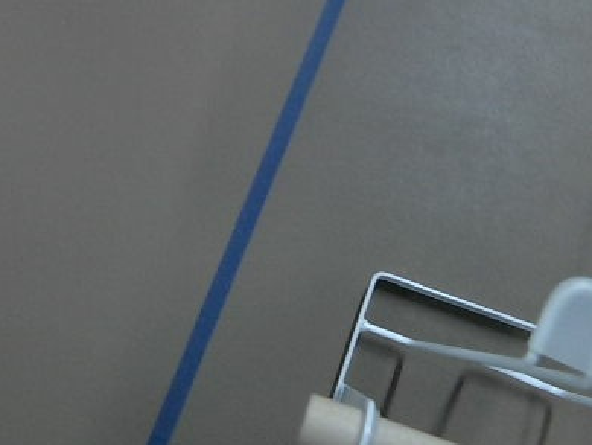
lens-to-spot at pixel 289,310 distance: 0.35 meters.
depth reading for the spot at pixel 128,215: 0.36 meters.
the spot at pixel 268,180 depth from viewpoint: 0.37 meters.
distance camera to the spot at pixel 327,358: 0.35 meters.
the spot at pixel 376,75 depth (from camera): 0.38 meters.
